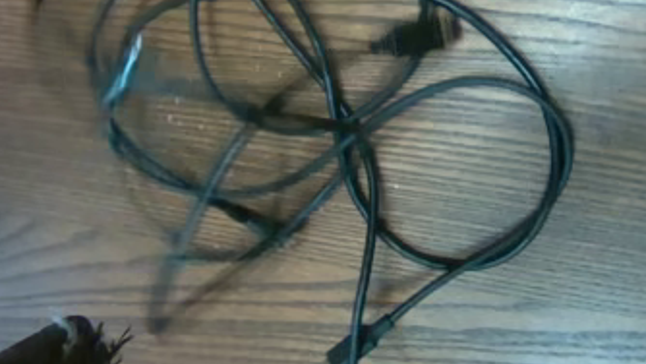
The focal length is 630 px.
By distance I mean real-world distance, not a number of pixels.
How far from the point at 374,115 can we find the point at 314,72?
0.119 feet

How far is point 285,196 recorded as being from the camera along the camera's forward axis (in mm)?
328

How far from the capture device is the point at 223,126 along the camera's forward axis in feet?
1.10

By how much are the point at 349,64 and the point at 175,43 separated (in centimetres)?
10.0

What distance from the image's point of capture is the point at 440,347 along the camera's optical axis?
30.6cm

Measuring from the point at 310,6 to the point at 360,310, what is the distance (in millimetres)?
151

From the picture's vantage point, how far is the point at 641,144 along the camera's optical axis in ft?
0.79

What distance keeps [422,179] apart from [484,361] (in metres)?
0.09

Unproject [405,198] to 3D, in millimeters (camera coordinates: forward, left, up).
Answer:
(297, -39, -8)

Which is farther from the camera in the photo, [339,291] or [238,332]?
[238,332]

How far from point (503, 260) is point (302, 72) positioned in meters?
0.13

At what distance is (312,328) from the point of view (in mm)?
338

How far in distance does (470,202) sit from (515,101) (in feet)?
0.17

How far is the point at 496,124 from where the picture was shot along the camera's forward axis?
268mm

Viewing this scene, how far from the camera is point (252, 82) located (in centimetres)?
32.3

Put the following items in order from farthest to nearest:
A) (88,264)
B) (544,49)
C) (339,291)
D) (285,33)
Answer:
1. (88,264)
2. (339,291)
3. (285,33)
4. (544,49)

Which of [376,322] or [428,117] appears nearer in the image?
[428,117]

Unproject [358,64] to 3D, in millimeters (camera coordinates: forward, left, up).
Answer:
(293, -17, 55)

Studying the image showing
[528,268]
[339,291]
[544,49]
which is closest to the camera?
[544,49]

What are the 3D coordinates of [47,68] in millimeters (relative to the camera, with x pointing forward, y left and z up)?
(385, 156, 66)

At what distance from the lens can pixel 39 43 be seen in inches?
15.10

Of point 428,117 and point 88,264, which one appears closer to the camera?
point 428,117

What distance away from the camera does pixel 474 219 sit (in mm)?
283
